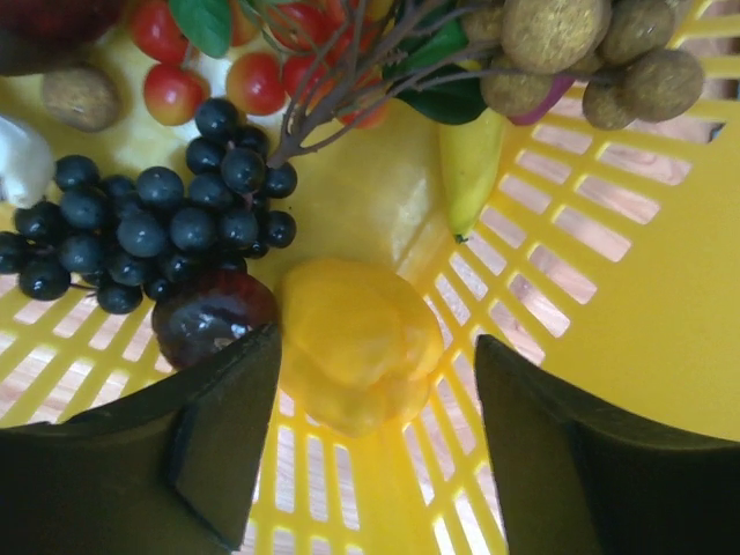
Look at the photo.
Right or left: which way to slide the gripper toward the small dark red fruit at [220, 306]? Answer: Left, I think.
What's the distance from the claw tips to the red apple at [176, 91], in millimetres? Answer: Approximately 134 millimetres.
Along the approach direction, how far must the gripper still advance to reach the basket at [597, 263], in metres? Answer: Approximately 0.028 metres.
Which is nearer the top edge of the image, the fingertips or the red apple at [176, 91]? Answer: The red apple at [176, 91] is nearer the top of the image than the fingertips.
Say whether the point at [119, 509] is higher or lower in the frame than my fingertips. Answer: The point at [119, 509] is lower in the frame.
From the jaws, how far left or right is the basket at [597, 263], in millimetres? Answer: My estimate is 78 millimetres right.
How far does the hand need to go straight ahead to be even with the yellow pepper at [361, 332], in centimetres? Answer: Approximately 2.0 centimetres.
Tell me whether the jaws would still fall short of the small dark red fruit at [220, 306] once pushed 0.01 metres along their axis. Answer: Yes
